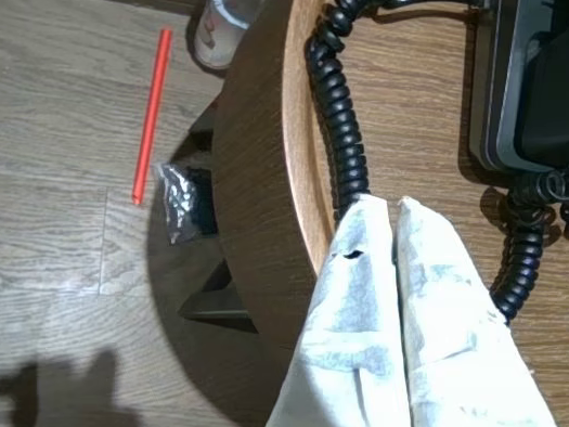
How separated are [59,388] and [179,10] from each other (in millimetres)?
512

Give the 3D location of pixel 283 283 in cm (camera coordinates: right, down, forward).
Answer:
(0.0, 3.5, 35.4)

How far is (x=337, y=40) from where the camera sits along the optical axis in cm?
32.7

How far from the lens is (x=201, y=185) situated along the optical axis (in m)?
0.94

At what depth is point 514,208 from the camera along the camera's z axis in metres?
0.34

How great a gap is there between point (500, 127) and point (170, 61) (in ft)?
2.27

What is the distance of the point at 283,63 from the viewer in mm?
329

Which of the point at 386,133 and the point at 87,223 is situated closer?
the point at 386,133

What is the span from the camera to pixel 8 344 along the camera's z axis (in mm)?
847

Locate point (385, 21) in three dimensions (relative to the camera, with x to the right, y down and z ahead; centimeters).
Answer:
(5.1, -9.5, 35.4)

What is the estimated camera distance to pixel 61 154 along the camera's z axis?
0.90 metres

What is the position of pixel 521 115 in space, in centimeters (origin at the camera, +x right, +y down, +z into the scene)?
(11.3, -4.6, 32.8)

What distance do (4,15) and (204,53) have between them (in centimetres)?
24.4

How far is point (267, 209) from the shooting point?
35.2 cm

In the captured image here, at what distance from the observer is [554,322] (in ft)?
1.20

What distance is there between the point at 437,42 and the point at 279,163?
10.7 cm

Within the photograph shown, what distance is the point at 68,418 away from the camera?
2.817 ft

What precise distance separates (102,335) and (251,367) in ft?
0.65

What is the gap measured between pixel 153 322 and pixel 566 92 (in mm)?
690
